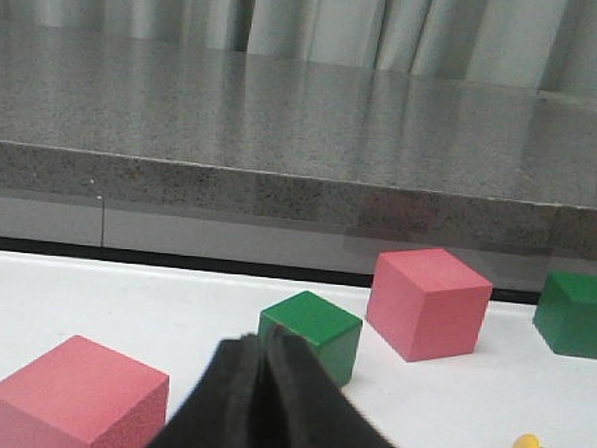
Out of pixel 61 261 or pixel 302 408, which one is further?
pixel 61 261

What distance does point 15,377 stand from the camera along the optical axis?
0.998 ft

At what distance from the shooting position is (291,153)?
580 mm

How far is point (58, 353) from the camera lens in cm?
32.6

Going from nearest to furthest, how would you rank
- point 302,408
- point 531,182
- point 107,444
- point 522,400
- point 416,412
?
point 302,408 < point 107,444 < point 416,412 < point 522,400 < point 531,182

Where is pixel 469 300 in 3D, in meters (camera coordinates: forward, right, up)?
(0.471, 0.121, -0.054)

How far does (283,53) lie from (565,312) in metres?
0.753

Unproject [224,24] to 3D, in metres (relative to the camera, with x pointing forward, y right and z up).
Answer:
(1.079, -0.123, 0.329)

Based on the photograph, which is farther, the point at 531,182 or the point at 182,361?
the point at 531,182

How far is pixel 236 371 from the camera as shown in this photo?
0.095 m

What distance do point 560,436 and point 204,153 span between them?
13.10 inches

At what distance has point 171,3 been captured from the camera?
42.75 inches

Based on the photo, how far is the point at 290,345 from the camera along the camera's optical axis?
0.352 ft

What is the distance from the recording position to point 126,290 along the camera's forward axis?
50.6 cm

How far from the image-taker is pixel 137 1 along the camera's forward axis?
105.9 centimetres

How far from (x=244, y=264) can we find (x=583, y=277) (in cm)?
27.3

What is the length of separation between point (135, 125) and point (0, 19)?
0.636 metres

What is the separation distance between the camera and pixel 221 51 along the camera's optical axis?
3.507ft

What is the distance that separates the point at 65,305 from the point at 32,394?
0.610 ft

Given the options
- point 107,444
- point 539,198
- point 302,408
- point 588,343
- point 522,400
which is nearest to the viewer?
point 302,408

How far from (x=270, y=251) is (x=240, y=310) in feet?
0.243

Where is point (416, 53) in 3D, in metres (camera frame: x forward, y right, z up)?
(1.134, 0.200, 0.290)

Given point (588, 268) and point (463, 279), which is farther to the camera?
point (588, 268)
